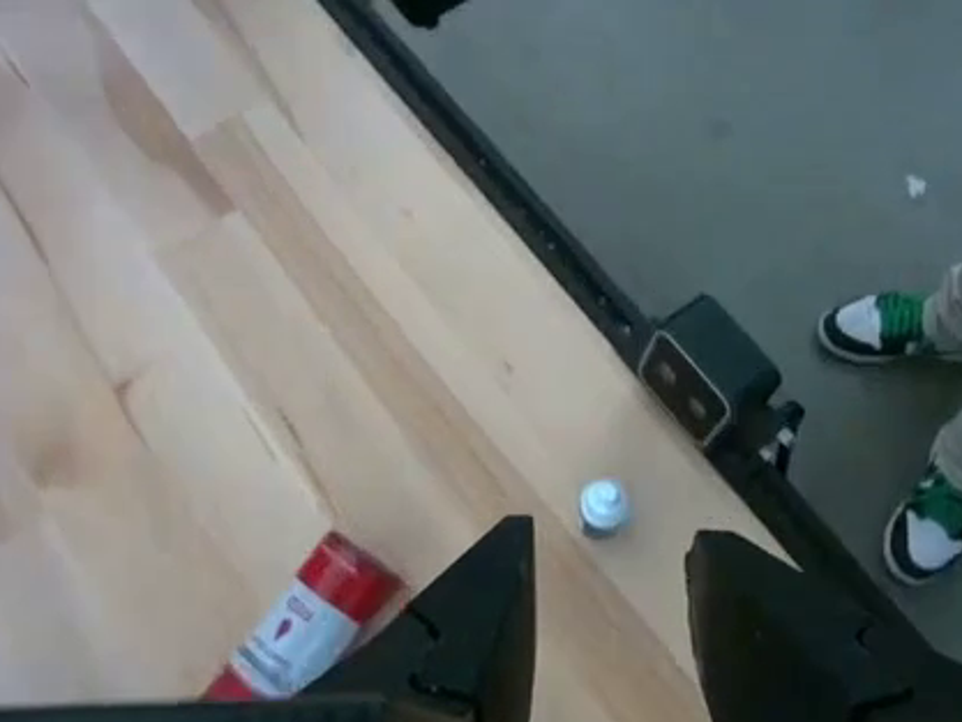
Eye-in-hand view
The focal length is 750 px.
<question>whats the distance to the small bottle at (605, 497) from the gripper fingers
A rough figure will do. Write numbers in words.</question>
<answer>Seventeen centimetres.</answer>
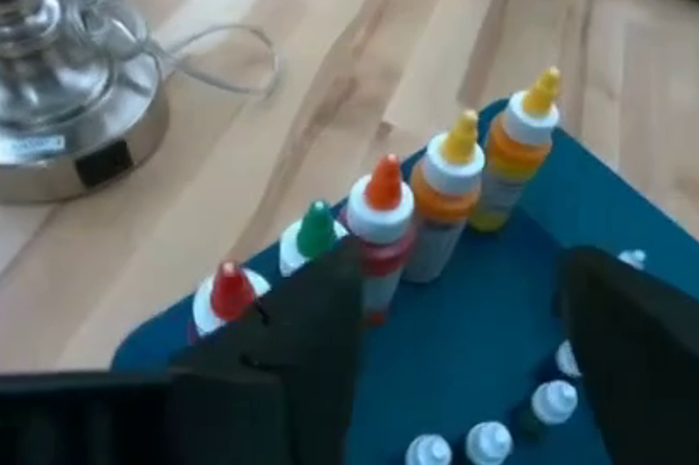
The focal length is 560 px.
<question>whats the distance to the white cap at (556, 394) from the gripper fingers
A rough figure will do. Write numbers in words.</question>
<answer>Eighteen centimetres.</answer>
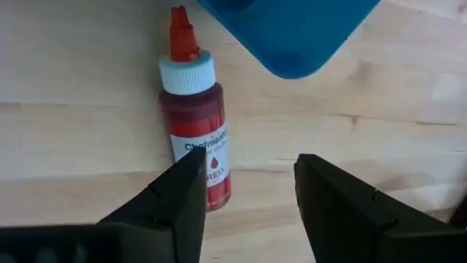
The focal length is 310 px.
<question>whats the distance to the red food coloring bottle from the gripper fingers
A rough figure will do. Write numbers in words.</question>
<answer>Six centimetres.</answer>
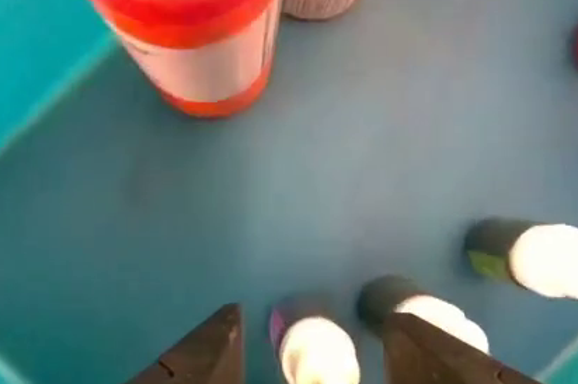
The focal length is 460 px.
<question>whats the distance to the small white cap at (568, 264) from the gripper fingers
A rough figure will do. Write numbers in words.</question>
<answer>Six centimetres.</answer>
